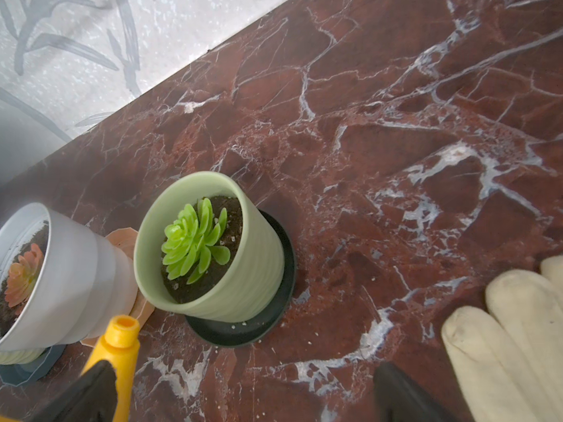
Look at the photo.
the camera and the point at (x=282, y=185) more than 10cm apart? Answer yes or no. yes
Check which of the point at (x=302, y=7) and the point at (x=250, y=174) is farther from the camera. point at (x=302, y=7)
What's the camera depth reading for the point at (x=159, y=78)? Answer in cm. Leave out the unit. 49.4
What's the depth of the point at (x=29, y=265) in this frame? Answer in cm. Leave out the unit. 22.1
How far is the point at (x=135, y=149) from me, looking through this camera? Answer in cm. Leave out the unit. 41.8
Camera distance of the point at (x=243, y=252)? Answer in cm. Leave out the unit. 17.1
